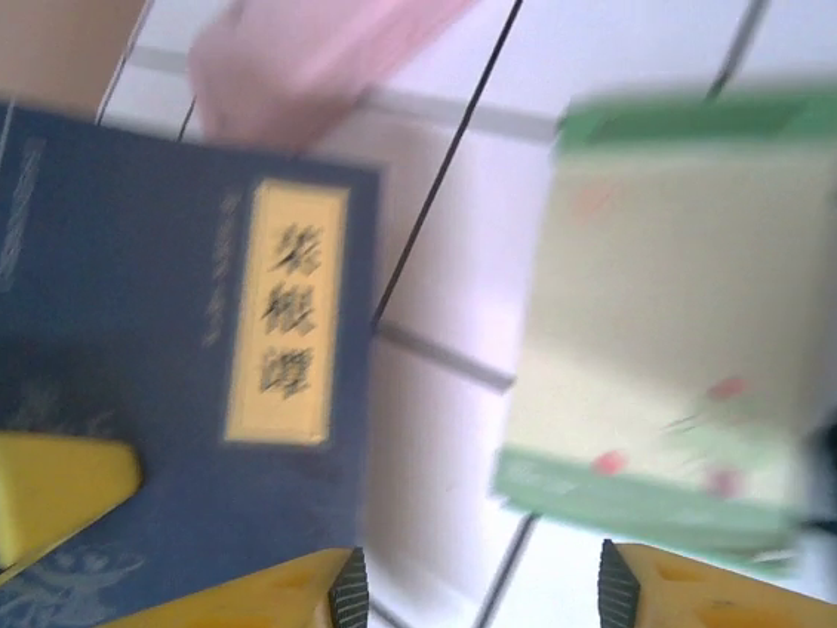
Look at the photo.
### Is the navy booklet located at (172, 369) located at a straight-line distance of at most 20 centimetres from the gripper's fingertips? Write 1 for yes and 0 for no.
1

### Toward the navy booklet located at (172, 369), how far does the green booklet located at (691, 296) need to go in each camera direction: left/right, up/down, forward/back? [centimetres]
16.2 centimetres left, then 2.2 centimetres down, then 0.8 centimetres forward

